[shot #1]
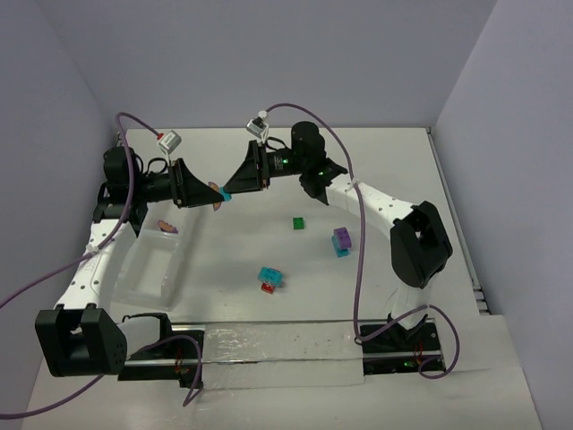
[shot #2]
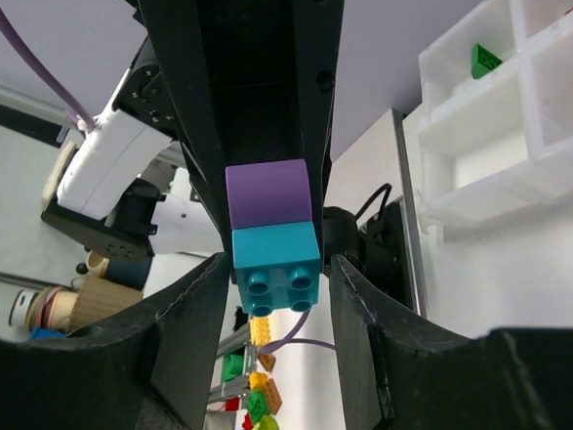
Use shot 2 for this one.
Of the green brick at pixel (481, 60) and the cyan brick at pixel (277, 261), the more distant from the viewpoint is the green brick.
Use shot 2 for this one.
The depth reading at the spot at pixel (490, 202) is 15.2 inches.
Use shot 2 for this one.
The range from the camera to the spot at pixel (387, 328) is 3.0 inches.
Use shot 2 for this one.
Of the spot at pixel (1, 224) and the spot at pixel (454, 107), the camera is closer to the spot at pixel (454, 107).
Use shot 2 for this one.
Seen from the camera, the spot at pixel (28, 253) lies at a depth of 89.5 inches.
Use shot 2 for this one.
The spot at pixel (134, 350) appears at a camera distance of 2.5 inches.
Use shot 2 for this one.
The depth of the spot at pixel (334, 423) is 22.6 inches.
